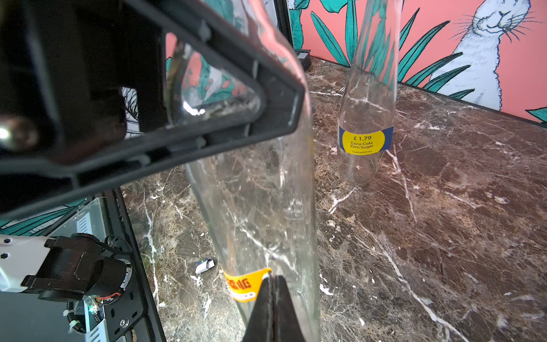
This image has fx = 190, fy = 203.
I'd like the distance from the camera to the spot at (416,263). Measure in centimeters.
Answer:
28.5 cm
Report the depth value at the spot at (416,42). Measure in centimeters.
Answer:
43.0 cm
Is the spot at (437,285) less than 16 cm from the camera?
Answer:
No
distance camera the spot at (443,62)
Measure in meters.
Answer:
0.416 m
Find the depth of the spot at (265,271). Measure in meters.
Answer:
0.126 m
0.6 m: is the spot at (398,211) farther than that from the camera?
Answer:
No
